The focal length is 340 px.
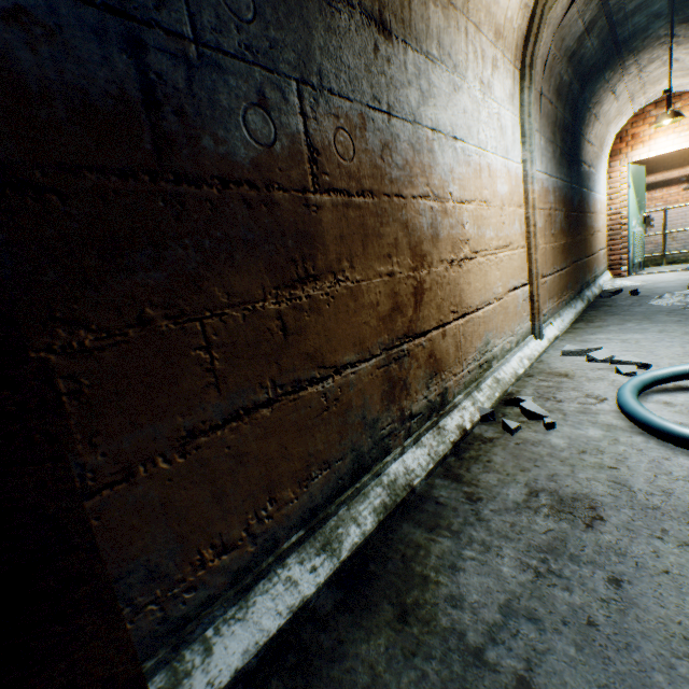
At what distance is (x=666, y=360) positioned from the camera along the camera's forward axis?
2.48m

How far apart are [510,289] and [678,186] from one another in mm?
10941

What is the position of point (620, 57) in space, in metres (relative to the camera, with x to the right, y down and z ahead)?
(3.31, -3.44, 4.13)

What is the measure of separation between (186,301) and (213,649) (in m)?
0.89

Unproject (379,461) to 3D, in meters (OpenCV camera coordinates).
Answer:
(0.15, 0.50, 1.46)

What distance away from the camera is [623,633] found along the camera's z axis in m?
0.85

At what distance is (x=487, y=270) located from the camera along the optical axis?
2.31 metres

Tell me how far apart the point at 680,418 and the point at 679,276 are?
240 inches

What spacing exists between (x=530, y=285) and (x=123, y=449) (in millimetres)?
3168

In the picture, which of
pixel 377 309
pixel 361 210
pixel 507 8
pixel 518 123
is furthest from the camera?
pixel 518 123

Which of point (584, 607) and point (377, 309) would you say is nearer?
point (584, 607)

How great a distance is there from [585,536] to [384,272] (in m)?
1.18

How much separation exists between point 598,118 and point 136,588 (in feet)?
23.6

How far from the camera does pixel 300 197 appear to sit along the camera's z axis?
1.12m

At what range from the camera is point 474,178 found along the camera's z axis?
213cm

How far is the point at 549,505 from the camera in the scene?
1.30 m

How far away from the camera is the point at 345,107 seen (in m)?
1.27

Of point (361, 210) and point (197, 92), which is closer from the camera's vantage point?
point (197, 92)

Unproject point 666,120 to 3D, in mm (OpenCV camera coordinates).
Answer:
(5272, -3670, 5633)

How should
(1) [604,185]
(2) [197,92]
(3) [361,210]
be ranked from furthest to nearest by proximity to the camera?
(1) [604,185]
(3) [361,210]
(2) [197,92]

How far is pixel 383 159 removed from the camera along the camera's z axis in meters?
1.45

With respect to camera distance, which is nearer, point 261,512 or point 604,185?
point 261,512

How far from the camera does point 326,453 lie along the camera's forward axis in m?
1.23
